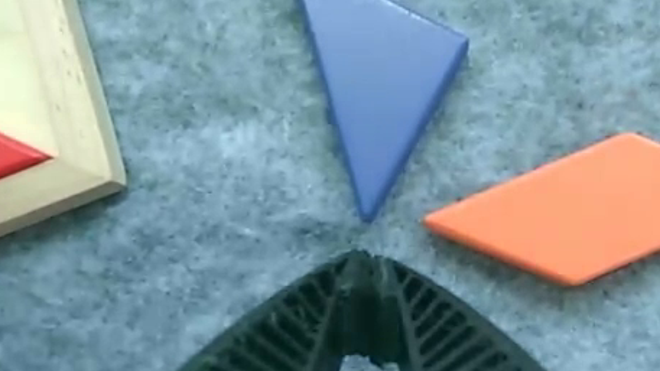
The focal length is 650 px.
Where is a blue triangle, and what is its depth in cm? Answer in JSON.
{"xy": [374, 67], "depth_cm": 15.0}
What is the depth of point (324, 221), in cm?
15.0
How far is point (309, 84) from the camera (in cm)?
15.7
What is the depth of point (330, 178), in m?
0.152
